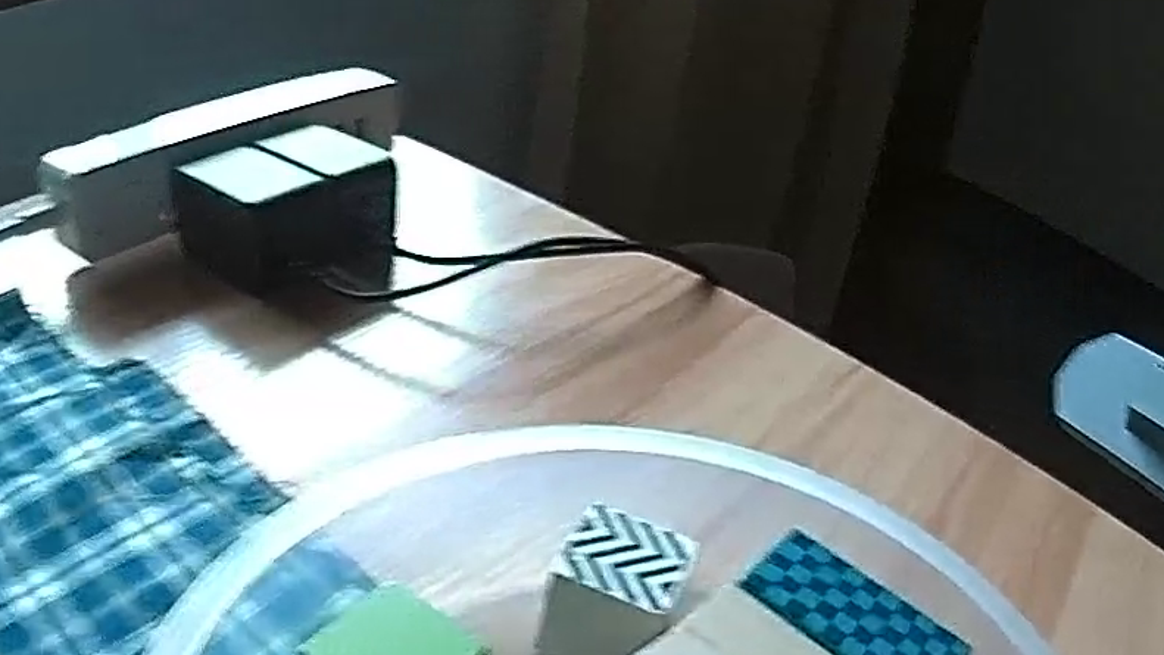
[request] If the wrist camera rolled 180 degrees about its lens axis, on which side of the teal checkered block seen at (842, 610) would the black adapter appear, right or left?
[reply] Right
[request] In standard image coordinates, where y grows downward, which of the teal checkered block seen at (842, 610) or the white power strip has the larger y value?
[reply] The teal checkered block
[request] If the camera's near clipping plane were pushed steadily outward, which of the teal checkered block seen at (842, 610) or the black adapter would get clipped first?
[reply] The teal checkered block
[request] Pushing the teal checkered block seen at (842, 610) over toward the black adapter: left or right, camera view?
[reply] Left
[request] If only the right half of the picture were kept, would the white power strip be cropped out?
[reply] Yes
[request] Raising the minimum range of a depth filter until one of the black adapter or the teal checkered block seen at (842, 610) is dropped, which goes first?
[reply] The teal checkered block
